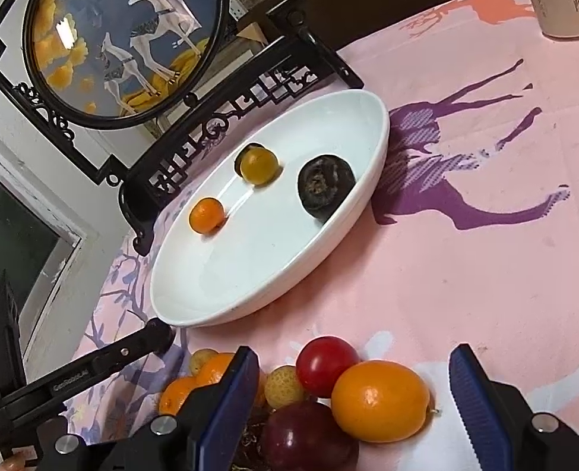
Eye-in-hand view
the spot at (335, 432) z distance from camera:
13.6 cm
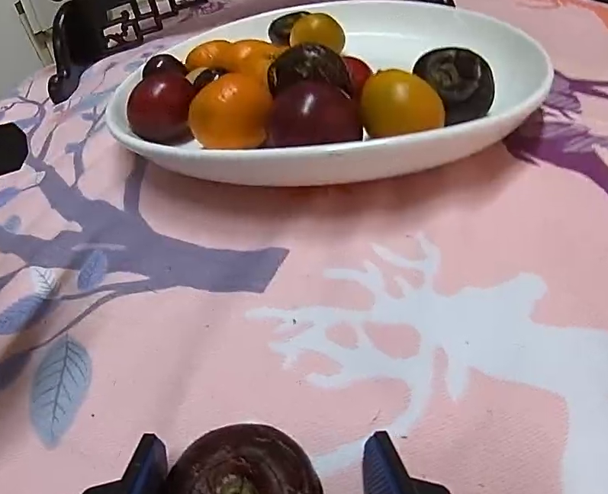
the spot at (94, 470) z distance from camera:
12.5 cm
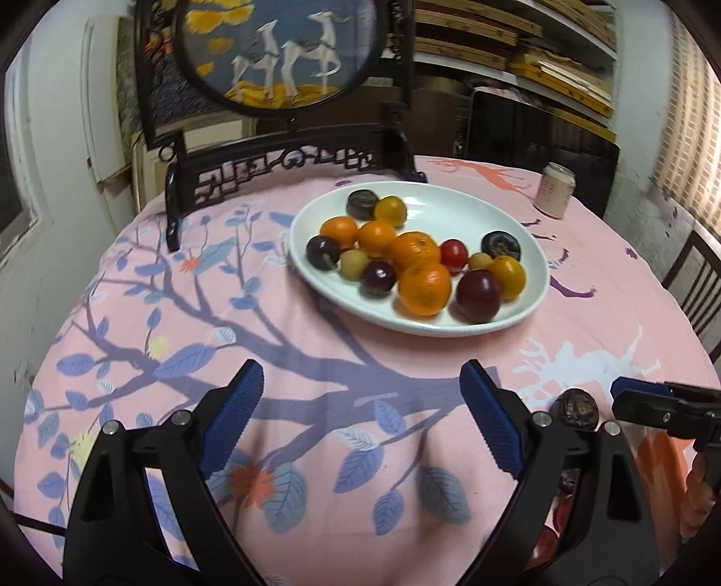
the spot at (568, 268) z distance from camera:
27.9 cm
